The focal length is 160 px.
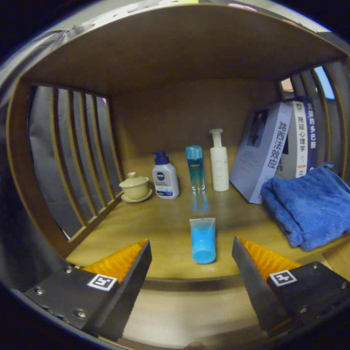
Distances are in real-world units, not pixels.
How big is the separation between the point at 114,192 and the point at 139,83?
0.364 meters

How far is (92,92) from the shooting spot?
0.334 metres

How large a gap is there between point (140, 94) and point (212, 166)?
1.086ft

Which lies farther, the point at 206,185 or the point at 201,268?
the point at 206,185

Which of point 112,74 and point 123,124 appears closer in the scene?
point 112,74

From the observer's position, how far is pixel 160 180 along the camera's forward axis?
401mm

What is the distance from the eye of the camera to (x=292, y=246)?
0.159m

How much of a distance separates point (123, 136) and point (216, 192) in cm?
34.1

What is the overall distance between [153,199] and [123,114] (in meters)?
0.309

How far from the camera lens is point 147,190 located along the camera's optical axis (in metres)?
0.431

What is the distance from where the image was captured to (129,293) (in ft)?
0.221

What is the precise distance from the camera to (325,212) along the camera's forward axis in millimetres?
142

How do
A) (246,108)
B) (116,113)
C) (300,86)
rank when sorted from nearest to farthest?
(300,86) → (246,108) → (116,113)

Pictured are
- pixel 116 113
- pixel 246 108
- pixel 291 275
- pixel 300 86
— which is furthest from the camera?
pixel 116 113

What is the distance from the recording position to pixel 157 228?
28.9 cm

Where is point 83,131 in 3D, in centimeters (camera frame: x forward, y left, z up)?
(31.8, 21.6, 11.8)

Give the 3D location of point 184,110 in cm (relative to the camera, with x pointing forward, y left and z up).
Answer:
(42.4, -2.3, 21.5)

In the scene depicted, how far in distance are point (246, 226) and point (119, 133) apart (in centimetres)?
45.2

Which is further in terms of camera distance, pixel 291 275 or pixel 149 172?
pixel 149 172

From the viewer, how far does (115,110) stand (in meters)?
0.444

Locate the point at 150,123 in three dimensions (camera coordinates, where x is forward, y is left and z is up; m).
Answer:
(0.447, 0.075, 0.177)

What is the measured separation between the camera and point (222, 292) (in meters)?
0.145

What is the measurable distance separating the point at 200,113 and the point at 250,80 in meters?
0.212
